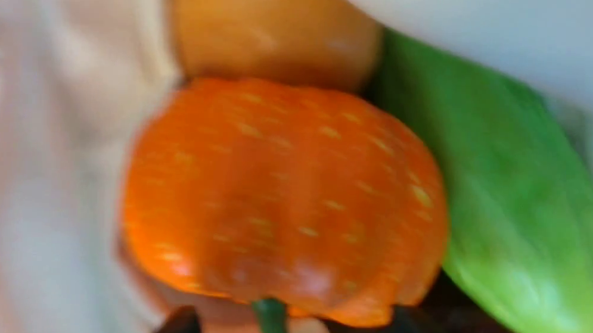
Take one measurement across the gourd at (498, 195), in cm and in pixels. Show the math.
Actual size ≈ 4.0 cm
Endpoints: (449, 217), (581, 159)
Apparent size = √((581 − 449)² + (217 − 159)²) = 144 px
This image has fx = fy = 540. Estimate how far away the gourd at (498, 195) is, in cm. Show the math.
Distance from the camera = focal length × actual size ÷ apparent size = 540 × 4.0 ÷ 144 = 15.0 cm
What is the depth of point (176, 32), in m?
0.153
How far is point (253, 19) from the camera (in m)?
0.143
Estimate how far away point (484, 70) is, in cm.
14.8
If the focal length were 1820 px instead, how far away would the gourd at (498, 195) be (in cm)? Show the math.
Distance from the camera = focal length × actual size ÷ apparent size = 1820 × 4.0 ÷ 144 = 50.6 cm
